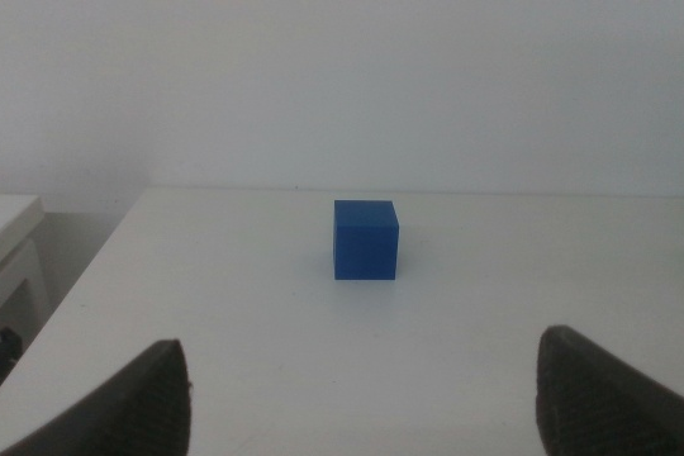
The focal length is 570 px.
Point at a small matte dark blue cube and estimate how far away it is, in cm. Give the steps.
Pixel: (365, 222)
Endpoints: (366, 200), (366, 279)
Size in pixels = 279 - 200 = 79 px
Real size ≈ 7.2 cm
Depth = focal length · real size / size in pixels = 570 · 7.2 / 79 = 51.9 cm
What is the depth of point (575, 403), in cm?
10.1
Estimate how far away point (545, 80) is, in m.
0.599
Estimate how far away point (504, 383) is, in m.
0.378
